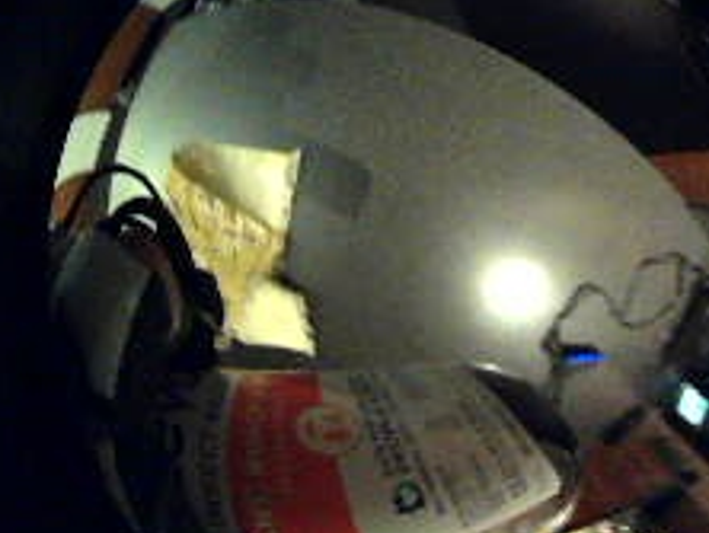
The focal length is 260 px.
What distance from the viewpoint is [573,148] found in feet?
0.744

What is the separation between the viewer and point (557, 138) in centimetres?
23.3

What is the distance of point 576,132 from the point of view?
219 millimetres

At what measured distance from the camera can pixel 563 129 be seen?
22.6 centimetres
